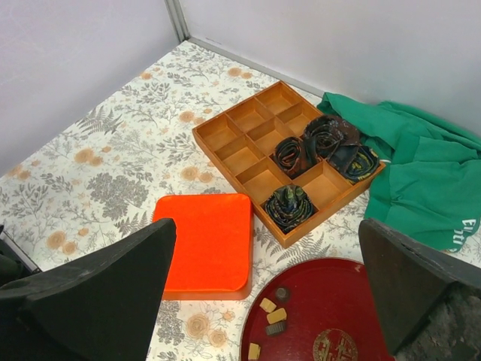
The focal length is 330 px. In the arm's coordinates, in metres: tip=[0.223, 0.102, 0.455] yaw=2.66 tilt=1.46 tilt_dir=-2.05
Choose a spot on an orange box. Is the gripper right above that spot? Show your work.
Orange box: pixel (211, 263)
Going straight down, the gripper lands at: (290, 348)
Offset right in the image ≈ -0.127 m
Offset up in the image ≈ 0.124 m
Image right, in the arm's axes = (cos(yaw), sin(yaw)) = (cos(2.66), sin(2.66)) = (-0.886, 0.463)
Image up, in the arm's axes = (-sin(yaw), cos(yaw)) = (-0.463, -0.886)
Move = offset right × image right + offset up × image up = -0.127 × (-0.886, 0.463) + 0.124 × (-0.463, -0.886) = (0.055, -0.169) m
Goal = tip + move = (0.223, 0.102) + (0.055, -0.169) = (0.278, -0.067) m
Length of the move = √(0.055² + (-0.169)²) = 0.178 m
Lined up (within 0.02 m)? 0.178 ≥ 0.02, so no
